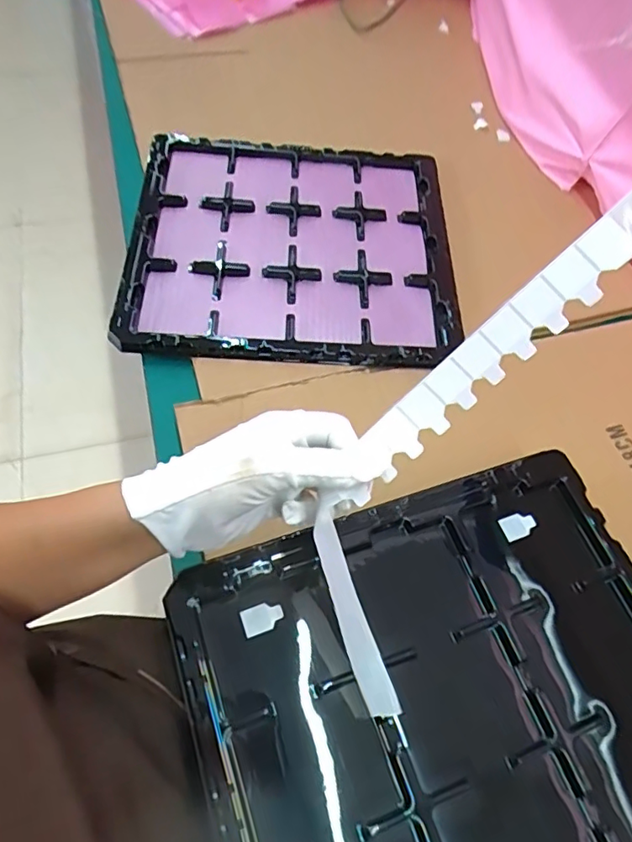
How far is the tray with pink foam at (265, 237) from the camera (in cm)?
64.6
